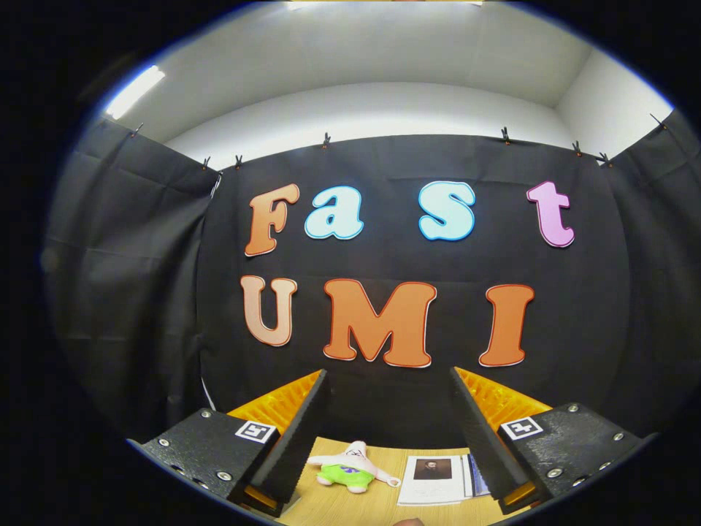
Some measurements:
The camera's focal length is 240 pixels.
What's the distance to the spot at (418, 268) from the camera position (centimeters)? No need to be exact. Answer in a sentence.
Measured from the camera, the spot at (418, 268) is 77 centimeters away.
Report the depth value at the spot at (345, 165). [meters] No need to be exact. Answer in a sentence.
The spot at (345, 165) sits 0.98 meters from the camera.
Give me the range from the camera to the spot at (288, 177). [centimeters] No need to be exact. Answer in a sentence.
From the viewpoint of this photo, the spot at (288, 177) is 108 centimeters away.
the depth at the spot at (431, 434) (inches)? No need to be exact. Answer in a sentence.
The distance between the lens and the spot at (431, 434) is 23 inches.
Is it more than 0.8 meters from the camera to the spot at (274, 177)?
Yes.
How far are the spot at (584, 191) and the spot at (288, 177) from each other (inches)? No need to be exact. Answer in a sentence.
The estimated distance from the spot at (288, 177) to the spot at (584, 191) is 54 inches.
